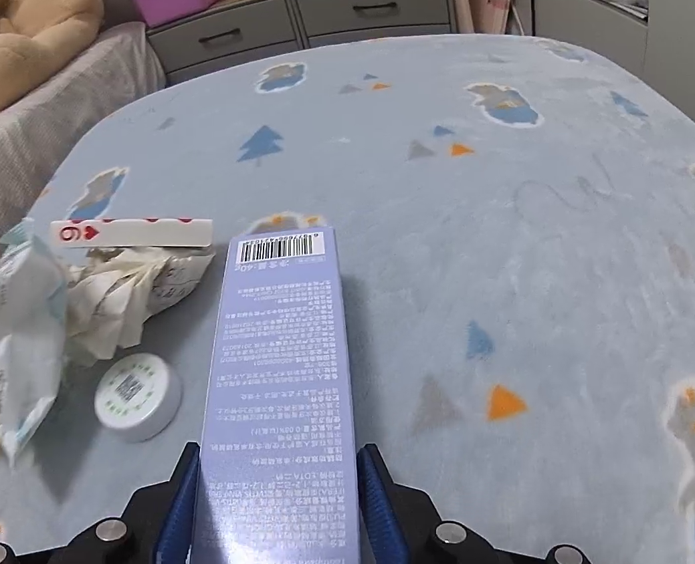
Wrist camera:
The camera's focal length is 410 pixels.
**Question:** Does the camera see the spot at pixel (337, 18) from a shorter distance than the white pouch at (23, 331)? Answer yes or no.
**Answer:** No.

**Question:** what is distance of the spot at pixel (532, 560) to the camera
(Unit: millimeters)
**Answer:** 69 millimeters.

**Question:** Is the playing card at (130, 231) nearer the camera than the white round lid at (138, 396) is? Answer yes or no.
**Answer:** No.

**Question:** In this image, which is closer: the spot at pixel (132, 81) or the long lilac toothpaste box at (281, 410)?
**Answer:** The long lilac toothpaste box at (281, 410).

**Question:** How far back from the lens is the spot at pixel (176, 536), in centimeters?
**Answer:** 7.1 centimeters.

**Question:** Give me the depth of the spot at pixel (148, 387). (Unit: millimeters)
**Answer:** 151 millimeters.

